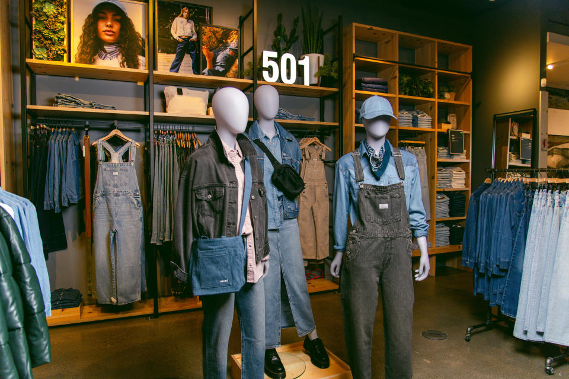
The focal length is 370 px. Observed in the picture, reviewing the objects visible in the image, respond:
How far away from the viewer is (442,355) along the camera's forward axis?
2.89 m

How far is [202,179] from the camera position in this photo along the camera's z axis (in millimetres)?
1744

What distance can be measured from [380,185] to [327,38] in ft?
11.5

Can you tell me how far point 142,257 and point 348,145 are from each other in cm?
273

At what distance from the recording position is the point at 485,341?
3.17m

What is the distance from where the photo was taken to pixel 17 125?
3562 millimetres

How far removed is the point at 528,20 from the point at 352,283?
196 inches

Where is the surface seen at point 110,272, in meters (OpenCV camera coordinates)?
(-1.64, 0.78, 3.48)

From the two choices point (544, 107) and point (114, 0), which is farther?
point (544, 107)

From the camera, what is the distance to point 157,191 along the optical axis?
366 cm

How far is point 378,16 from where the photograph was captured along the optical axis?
5.29 m

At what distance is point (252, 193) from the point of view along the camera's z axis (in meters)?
1.87

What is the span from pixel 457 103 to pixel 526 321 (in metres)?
3.54

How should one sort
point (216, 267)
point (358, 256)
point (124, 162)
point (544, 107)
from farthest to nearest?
point (544, 107) > point (124, 162) > point (358, 256) > point (216, 267)

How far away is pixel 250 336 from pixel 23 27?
3263 mm

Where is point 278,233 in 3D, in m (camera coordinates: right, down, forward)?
(-0.04, 0.29, 2.45)

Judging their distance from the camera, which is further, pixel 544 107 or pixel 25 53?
pixel 544 107

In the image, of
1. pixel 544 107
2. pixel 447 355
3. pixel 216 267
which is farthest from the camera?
pixel 544 107

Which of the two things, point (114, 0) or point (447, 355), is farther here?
point (114, 0)

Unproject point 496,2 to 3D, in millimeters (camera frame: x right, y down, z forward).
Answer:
(3045, -2696, 5309)

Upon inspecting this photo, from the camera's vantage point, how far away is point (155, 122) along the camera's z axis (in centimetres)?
405

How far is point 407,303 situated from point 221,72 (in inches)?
121

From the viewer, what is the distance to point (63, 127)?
3695 mm
